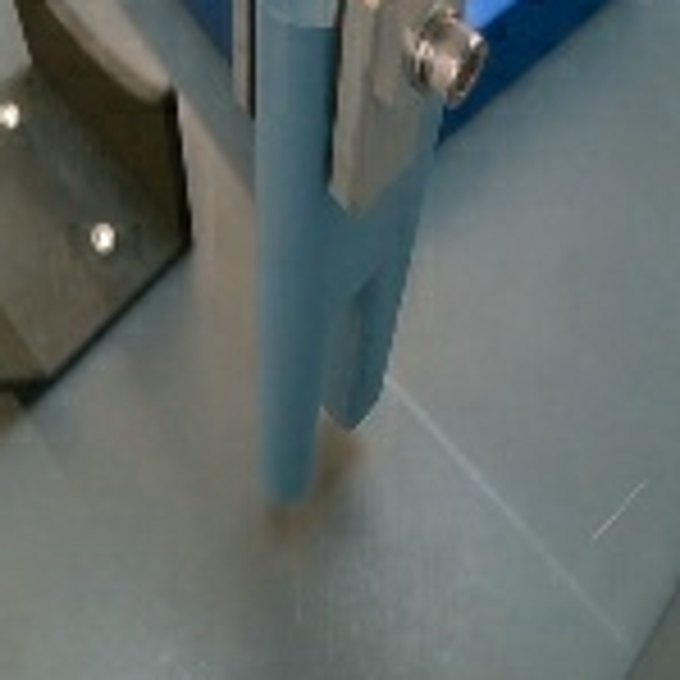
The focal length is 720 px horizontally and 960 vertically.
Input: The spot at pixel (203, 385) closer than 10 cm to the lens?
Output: No
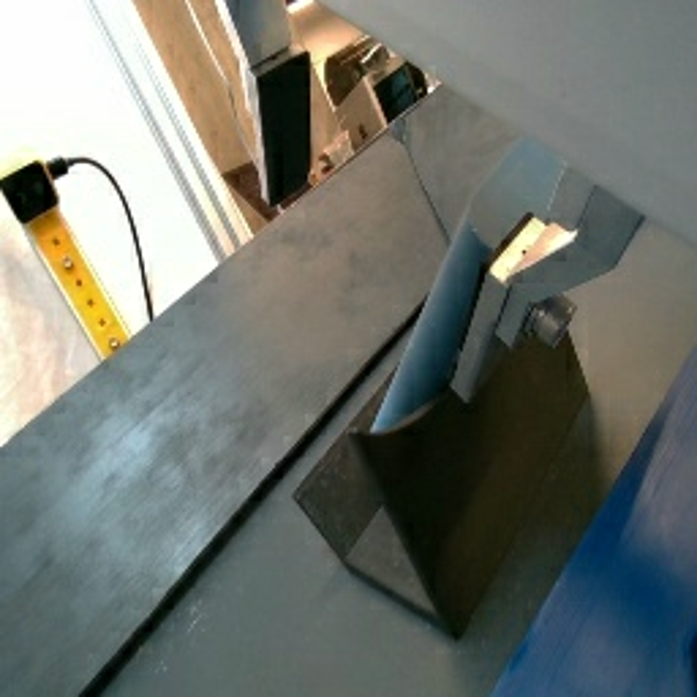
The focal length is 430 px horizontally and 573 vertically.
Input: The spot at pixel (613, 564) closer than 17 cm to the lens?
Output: Yes
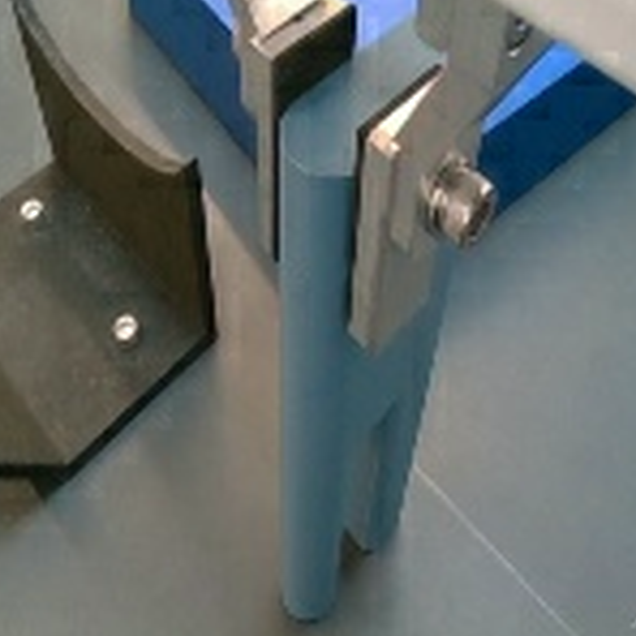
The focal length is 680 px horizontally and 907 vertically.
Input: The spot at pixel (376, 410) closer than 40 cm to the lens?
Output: Yes
